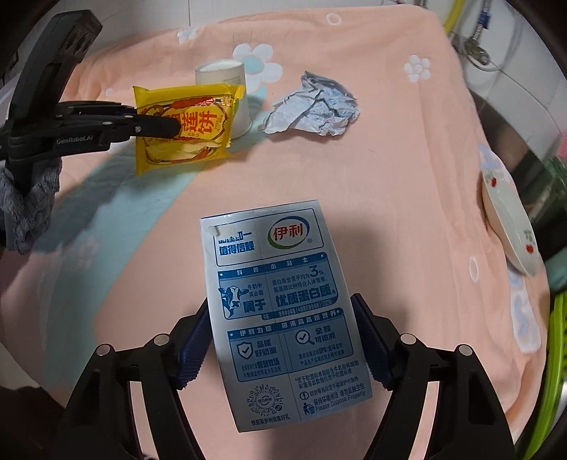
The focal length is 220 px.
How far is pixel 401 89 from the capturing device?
0.669 ft

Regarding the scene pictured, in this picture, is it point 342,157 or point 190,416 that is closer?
point 190,416

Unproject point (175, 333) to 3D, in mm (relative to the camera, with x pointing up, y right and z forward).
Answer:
(-39, -44, 77)

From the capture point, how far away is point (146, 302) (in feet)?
0.443

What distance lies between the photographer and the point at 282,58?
25.0 centimetres

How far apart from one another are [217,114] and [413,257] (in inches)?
8.14

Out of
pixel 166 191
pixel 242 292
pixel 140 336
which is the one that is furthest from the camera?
pixel 166 191

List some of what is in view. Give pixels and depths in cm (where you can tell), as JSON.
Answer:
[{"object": "blue-and-white milk carton", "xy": [284, 311], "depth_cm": 9.0}, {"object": "white plate", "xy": [507, 219]}]

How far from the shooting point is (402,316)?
13.9 centimetres

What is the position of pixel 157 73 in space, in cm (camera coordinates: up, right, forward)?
(30.8, -23.0, 26.1)

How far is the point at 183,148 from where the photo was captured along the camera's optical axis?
164 millimetres

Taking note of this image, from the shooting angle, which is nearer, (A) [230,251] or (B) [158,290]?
(A) [230,251]

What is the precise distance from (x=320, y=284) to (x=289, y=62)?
0.332 metres

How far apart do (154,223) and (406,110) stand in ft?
1.024

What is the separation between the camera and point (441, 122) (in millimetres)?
188

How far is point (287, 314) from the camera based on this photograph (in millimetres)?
89

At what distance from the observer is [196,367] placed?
0.075m

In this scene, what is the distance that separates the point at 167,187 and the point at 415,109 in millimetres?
305
